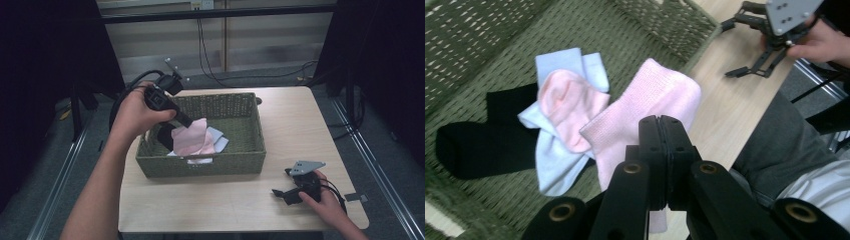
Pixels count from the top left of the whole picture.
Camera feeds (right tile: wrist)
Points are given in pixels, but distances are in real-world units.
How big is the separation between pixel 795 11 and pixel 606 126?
330 millimetres

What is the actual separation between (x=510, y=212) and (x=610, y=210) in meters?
0.321

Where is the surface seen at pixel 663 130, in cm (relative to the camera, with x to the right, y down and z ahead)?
(1.2, 0.5, 10.3)

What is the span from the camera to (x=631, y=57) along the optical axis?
373 mm

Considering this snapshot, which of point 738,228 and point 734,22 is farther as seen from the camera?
point 734,22

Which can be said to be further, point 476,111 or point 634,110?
point 476,111

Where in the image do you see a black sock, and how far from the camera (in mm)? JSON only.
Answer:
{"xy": [474, 143], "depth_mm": 294}

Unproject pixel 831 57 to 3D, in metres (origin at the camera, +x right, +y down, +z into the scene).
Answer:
(0.320, -0.104, 0.357)

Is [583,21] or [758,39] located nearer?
[583,21]

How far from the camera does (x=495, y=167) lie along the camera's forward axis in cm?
30.2

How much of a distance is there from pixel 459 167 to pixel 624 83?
0.263 m

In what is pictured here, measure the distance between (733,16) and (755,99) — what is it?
0.560 feet

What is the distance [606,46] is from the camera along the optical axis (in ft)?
1.207

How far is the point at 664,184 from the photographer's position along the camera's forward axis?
84 millimetres

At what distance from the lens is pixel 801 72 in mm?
1254

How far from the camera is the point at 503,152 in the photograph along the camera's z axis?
0.989ft

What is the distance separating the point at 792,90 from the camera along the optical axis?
4.028 feet

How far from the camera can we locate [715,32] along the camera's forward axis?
0.282m
